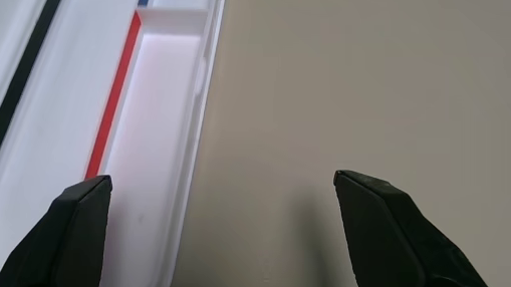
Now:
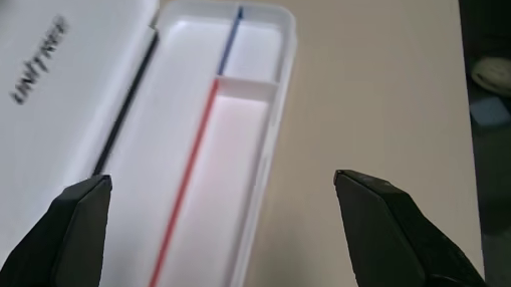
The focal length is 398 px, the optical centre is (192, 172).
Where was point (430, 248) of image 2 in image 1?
on the gripper
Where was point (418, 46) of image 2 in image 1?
out of view
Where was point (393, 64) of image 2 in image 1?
out of view
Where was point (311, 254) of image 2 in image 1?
out of view
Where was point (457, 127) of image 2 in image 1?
out of view
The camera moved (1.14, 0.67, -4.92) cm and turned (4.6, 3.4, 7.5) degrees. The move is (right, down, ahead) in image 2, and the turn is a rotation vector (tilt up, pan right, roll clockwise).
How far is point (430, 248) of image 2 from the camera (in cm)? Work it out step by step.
In image 1: it moves with the camera, so can't triangulate
Depth ≈ 8.1 cm
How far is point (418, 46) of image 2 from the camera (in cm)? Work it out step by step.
In image 1: out of view, so can't triangulate
Depth ≈ 24.0 cm
